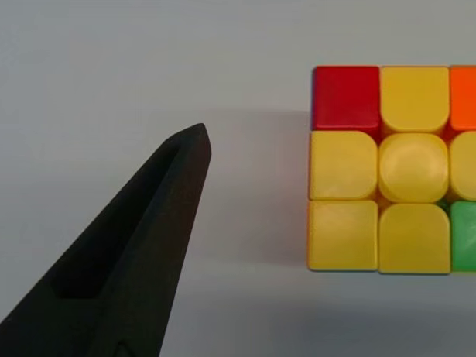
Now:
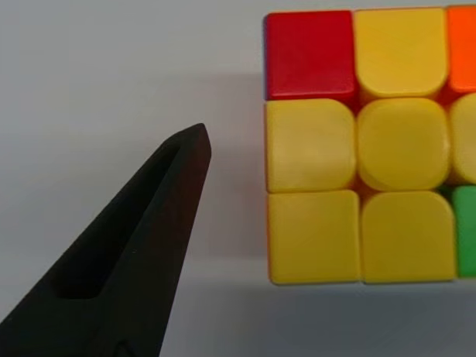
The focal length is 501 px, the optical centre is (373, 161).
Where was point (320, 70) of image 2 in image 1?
[353, 109]
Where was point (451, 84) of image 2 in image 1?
[451, 123]
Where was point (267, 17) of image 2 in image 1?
[315, 69]
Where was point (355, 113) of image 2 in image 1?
[378, 143]
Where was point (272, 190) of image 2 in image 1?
[312, 198]
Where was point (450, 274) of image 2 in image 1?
[445, 269]
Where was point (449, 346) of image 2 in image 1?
[447, 347]
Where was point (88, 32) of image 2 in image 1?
[162, 73]
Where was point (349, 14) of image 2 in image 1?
[377, 69]
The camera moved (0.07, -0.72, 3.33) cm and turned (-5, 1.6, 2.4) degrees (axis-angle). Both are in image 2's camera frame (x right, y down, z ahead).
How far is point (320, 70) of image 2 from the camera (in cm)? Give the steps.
Same point in image 1: (353, 109)
Lens distortion: small
Corrected for the turn = (353, 109) rotated by (5, -1.6, -2.4) degrees = (335, 65)
Parallax in x = 335 - 320 = 15 px
Pixels from centre = 335 - 373 = -38 px
Depth = (focal length * move right - pixels from centre * move ahead) / parallax = (501 * 0.07 - (-38) * 3.33) / 15 = (35.07 - (-126.54)) / 15 = 161.61 / 15 = 10.8 cm
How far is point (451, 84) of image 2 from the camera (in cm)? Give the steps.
Same point in image 1: (451, 123)
Lens distortion: small
Corrected for the turn = (451, 123) rotated by (5, -1.6, -2.4) degrees = (435, 76)
Parallax in x = 435 - 451 = -16 px
Pixels from centre = 435 - 373 = 62 px
Depth = (focal length * move right - pixels from centre * move ahead) / parallax = (501 * 0.07 - 62 * 3.33) / (-16) = (35.07 - 206.46) / (-16) = -171.39 / (-16) = 10.7 cm
